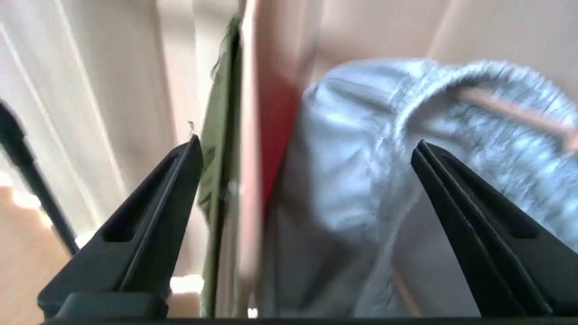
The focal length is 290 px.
Comparing the spot at <37, 148> and the spot at <159, 86>, the more distant object is the spot at <37, 148>.
From the look of it, the spot at <55, 58> is 45.2cm from the camera.
The z-distance from the camera to the spot at <386, 13> is 26.2cm.
The distance between the lens and the spot at <125, 33> is 40.9cm.
The image puts the spot at <131, 88> at a depth of 47.4cm.
